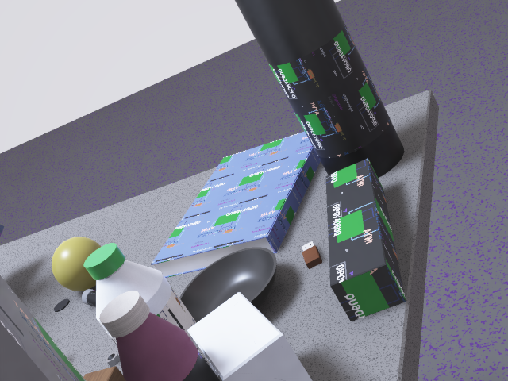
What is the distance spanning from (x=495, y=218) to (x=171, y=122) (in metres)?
2.83

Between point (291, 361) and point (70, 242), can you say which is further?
point (70, 242)

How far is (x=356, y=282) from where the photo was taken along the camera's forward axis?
1.781ft

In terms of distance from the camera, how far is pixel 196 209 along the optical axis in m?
0.86

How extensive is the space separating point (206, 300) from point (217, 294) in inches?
0.49

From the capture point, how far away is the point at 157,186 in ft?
11.65

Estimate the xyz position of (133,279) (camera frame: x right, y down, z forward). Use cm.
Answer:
(-9.4, 6.9, 54.9)

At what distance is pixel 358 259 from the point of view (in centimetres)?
55.6

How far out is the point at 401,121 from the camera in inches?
32.74

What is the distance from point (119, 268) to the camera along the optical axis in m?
0.55

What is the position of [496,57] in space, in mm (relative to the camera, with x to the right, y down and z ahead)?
(977, -536, 2817)

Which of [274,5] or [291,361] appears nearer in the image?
[291,361]

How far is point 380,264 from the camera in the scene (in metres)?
0.54

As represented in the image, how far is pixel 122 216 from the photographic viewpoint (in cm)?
103.6

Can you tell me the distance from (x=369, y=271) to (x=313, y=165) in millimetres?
309

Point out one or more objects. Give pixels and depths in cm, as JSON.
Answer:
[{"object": "ball", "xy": [73, 263], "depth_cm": 83.3}, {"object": "box", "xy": [361, 243], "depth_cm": 57.4}]

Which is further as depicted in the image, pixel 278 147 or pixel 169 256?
pixel 278 147

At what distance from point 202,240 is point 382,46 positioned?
3065 mm
